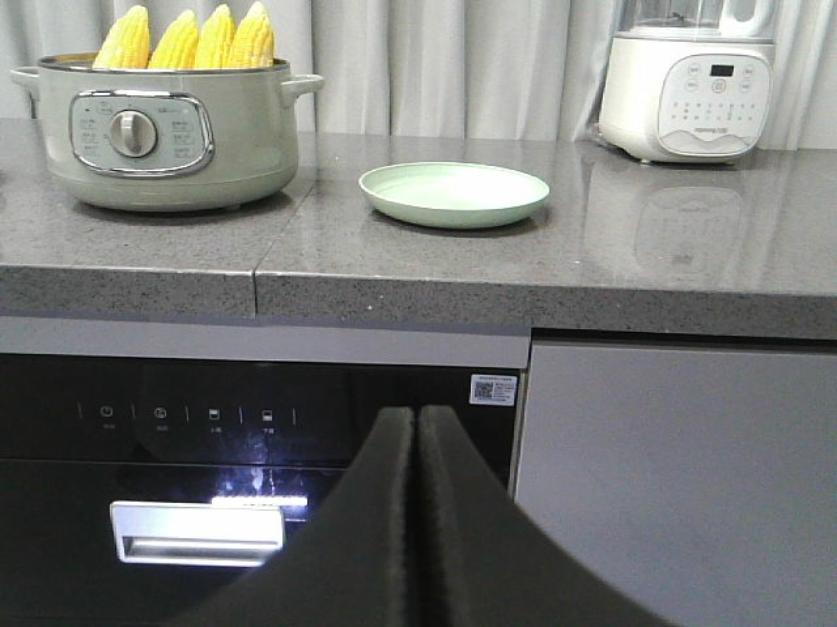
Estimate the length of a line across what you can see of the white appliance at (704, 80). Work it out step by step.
Physical span ≈ 21.8 cm
Opposite edges: (606, 80), (769, 80)
Apparent span = 769 - 606 = 163 px
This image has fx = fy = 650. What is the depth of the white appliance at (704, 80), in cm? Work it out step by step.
Depth = focal length · physical span / apparent span = 650 · 21.8 / 163 = 86.9 cm
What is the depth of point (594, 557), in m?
0.64
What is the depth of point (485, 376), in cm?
56.4
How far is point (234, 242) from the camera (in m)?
0.58
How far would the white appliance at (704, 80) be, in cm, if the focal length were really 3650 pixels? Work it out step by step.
Depth = focal length · physical span / apparent span = 3650 · 21.8 / 163 = 488.2 cm
